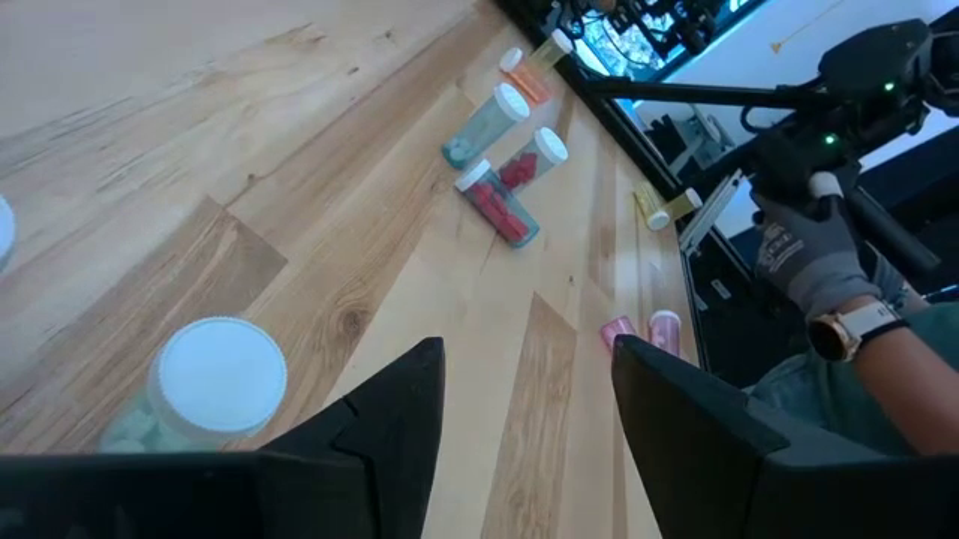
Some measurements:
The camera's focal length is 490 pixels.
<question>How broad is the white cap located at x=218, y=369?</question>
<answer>0.026 metres</answer>
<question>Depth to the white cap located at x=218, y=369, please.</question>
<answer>0.102 metres</answer>
